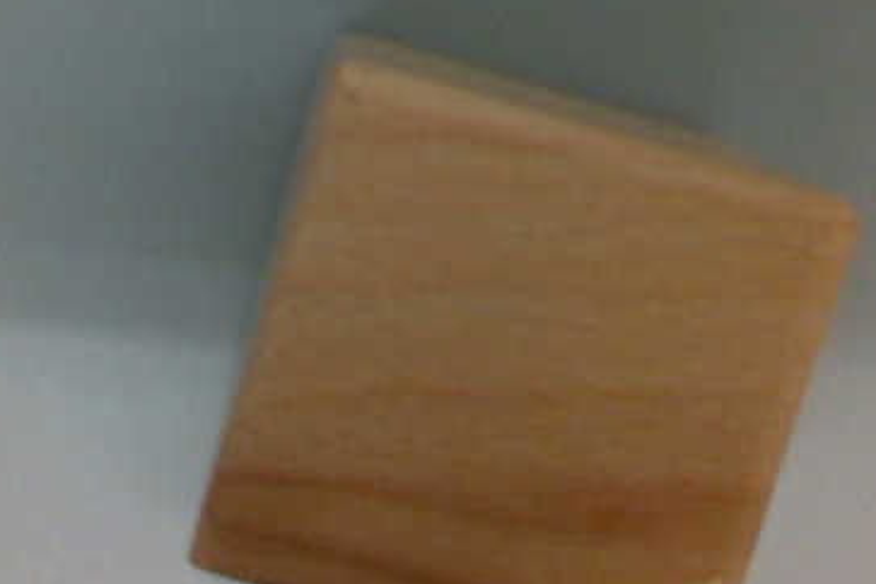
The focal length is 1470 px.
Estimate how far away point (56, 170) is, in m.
0.15
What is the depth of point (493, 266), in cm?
11.7
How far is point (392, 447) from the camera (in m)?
0.12
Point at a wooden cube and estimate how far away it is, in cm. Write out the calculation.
Position in the image: (546, 312)
Edges: (266, 296), (782, 448)
Apparent span = √((782 - 266)² + (448 - 296)²) = 538 px
True span ≈ 4.3 cm
Depth = focal length · true span / apparent span = 1470 · 4.3 / 538 = 11.7 cm
